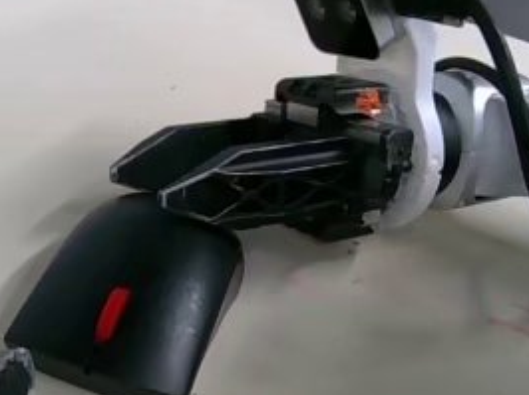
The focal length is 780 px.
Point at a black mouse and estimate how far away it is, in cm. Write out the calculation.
Location: (126, 308)
Edge pixels: (50, 262), (212, 334)
Apparent span = sqrt((212 - 50)^2 + (334 - 262)^2) = 177 px
Actual span ≈ 5.9 cm
Distance from the camera = focal length * actual span / apparent span = 780 * 5.9 / 177 = 26.0 cm
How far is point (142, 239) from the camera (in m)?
0.26
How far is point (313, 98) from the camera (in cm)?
30.2
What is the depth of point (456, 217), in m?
0.39
